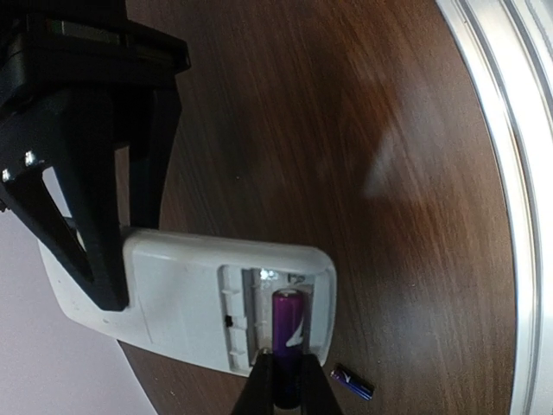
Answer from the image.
gripper line-up move for the purple-blue battery at pixel <289, 302>:
0.0 cm right, 3.0 cm up
